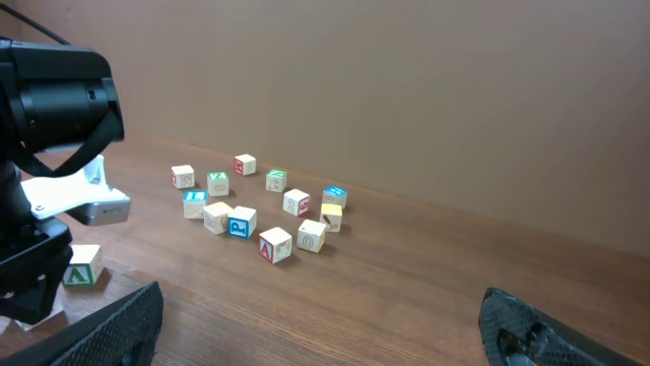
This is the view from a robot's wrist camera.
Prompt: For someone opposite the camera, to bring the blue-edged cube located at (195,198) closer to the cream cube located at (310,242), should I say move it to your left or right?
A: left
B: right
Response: A

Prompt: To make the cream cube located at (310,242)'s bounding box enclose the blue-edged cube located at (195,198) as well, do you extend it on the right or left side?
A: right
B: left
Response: B

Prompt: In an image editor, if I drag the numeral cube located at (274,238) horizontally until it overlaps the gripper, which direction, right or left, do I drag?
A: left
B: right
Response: B

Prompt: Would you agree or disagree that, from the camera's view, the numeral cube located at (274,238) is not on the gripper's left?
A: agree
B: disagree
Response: B

